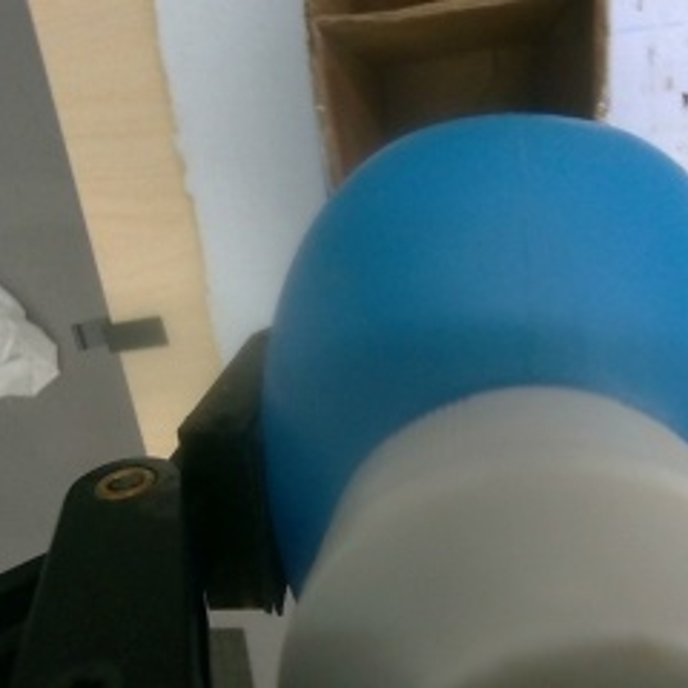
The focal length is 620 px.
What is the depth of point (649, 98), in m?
0.359
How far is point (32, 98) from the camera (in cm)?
108.4
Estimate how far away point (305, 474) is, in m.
0.085
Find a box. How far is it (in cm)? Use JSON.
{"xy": [442, 75], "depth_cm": 35.6}
